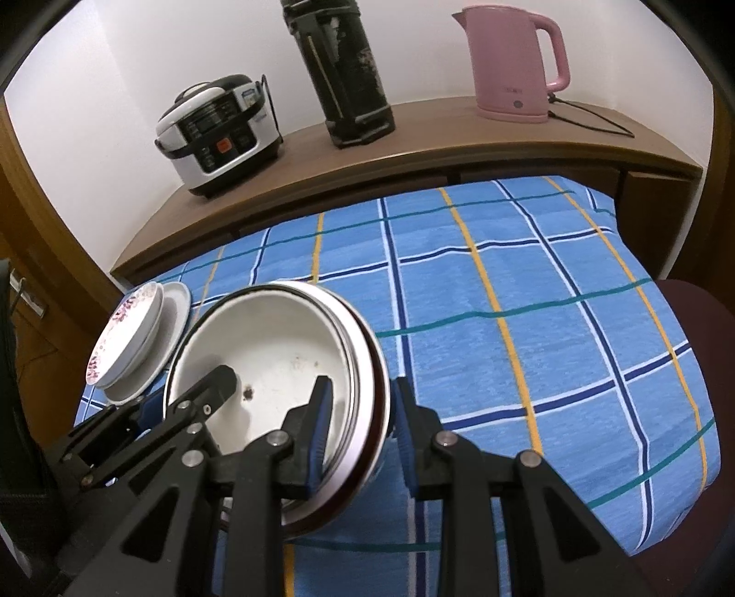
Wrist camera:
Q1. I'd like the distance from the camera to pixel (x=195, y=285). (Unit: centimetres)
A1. 34 cm.

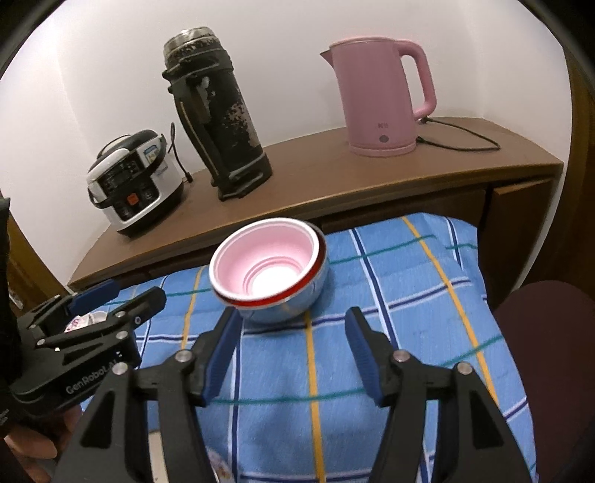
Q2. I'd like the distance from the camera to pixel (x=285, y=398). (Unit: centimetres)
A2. 18 cm.

